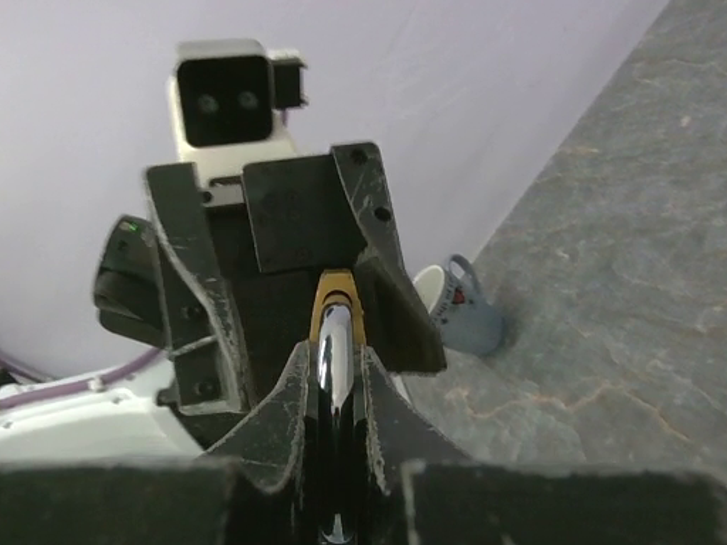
Query: The surface at (615,21) or the surface at (656,425), farther from camera?
Result: The surface at (615,21).
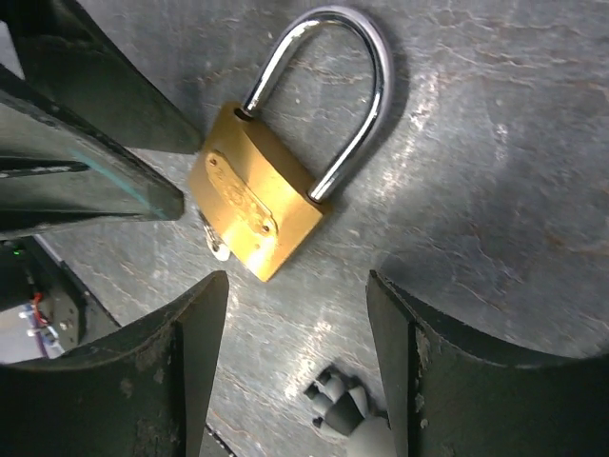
Query: The surface at (588,198) or the surface at (369,363), farther from camera?
Result: The surface at (369,363).
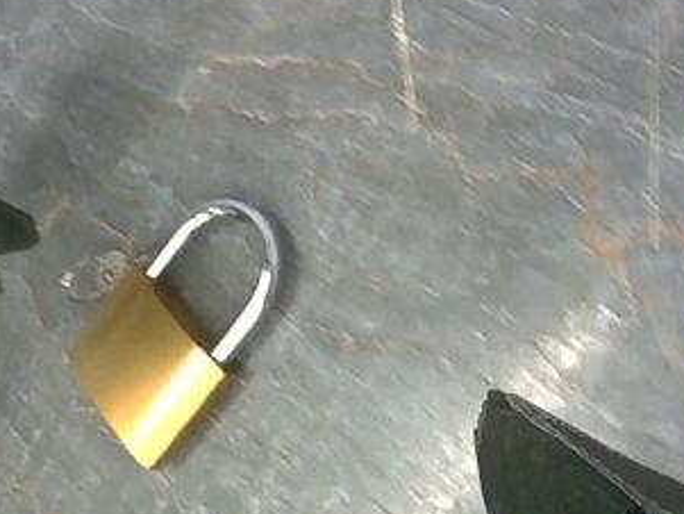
Query: The surface at (171,142) or the surface at (501,271), farther from camera?
Result: The surface at (171,142).
